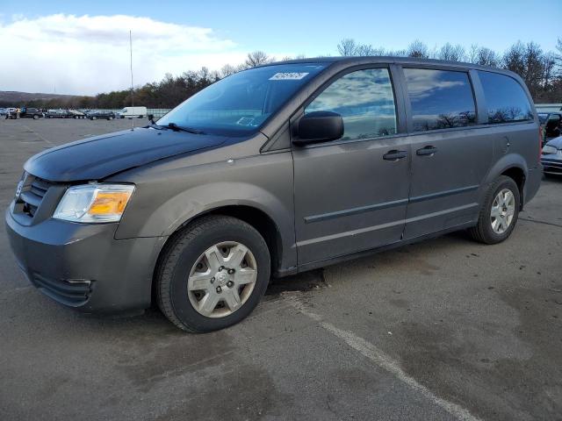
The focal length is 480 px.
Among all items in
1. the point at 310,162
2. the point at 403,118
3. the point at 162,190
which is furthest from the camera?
the point at 403,118

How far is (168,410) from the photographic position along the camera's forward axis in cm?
234

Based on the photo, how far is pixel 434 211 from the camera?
13.9ft

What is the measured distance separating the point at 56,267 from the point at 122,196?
545mm

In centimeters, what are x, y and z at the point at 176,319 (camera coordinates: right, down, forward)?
(-65, 68, 295)

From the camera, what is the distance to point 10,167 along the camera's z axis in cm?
1131

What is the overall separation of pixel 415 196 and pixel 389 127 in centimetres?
64

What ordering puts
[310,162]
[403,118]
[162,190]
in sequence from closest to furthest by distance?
1. [162,190]
2. [310,162]
3. [403,118]

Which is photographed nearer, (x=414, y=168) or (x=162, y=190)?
(x=162, y=190)

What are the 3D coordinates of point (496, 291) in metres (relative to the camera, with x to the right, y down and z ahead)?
(1.77, 0.67, 3.91)

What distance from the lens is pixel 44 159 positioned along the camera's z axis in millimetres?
3201

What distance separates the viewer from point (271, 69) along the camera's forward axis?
13.2 ft

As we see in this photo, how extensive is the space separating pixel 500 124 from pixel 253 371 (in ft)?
12.1

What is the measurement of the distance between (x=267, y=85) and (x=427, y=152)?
1455 mm

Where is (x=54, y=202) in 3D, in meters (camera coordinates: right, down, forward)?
(-1.33, -0.05, 2.79)

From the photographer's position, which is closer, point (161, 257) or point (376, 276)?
point (161, 257)

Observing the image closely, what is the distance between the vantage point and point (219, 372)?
267 cm

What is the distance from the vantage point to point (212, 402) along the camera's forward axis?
240 centimetres

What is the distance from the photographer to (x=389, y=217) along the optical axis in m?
3.88

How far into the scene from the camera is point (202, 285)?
2994 millimetres

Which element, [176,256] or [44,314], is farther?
[44,314]

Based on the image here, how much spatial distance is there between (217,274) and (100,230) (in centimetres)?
78

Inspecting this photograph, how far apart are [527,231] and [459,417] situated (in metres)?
4.18
